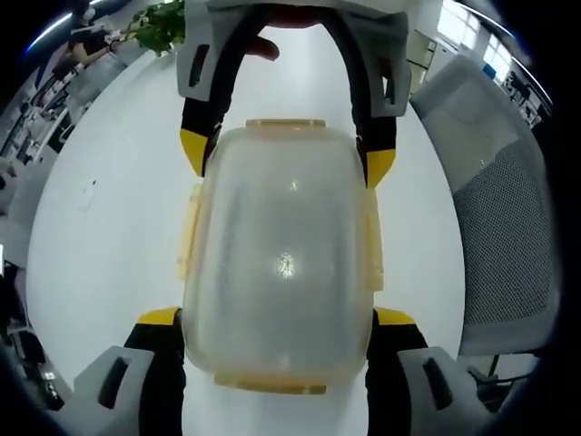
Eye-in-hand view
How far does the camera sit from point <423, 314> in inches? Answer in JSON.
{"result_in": 5.6}
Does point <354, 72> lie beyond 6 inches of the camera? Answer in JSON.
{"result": false}
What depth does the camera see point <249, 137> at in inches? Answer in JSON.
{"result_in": 5.5}
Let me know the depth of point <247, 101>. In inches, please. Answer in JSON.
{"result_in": 10.4}
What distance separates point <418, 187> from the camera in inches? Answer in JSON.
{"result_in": 7.4}
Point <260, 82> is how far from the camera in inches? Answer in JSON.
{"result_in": 11.1}
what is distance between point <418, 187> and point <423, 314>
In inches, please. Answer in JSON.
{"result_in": 5.7}
